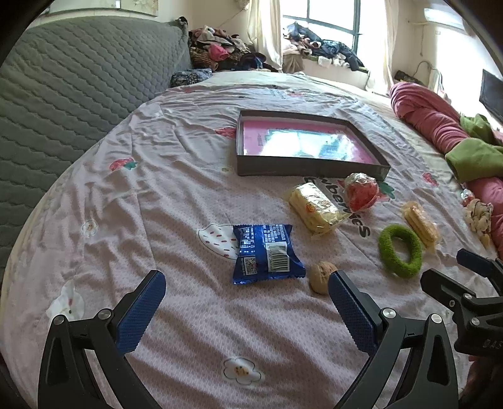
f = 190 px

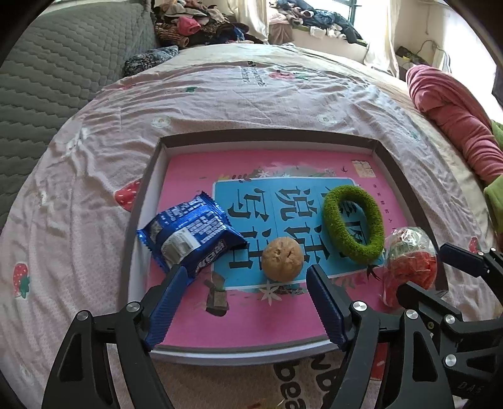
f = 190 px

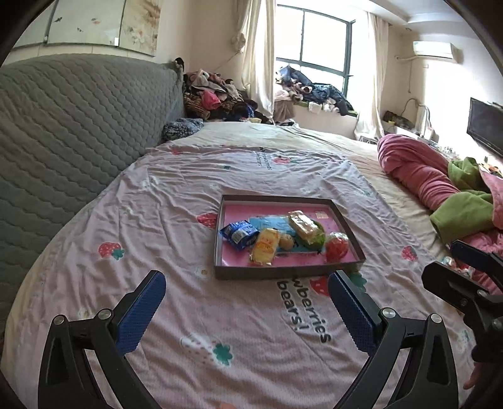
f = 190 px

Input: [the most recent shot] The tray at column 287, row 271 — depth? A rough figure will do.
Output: Its depth is about 33 centimetres.
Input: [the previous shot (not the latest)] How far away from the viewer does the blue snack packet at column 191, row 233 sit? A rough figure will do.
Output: 15 centimetres from the camera.
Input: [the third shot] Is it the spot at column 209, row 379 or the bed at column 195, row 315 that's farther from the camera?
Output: The bed at column 195, row 315, I'd say.
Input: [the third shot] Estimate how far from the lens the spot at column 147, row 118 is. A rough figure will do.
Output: 89 centimetres from the camera.
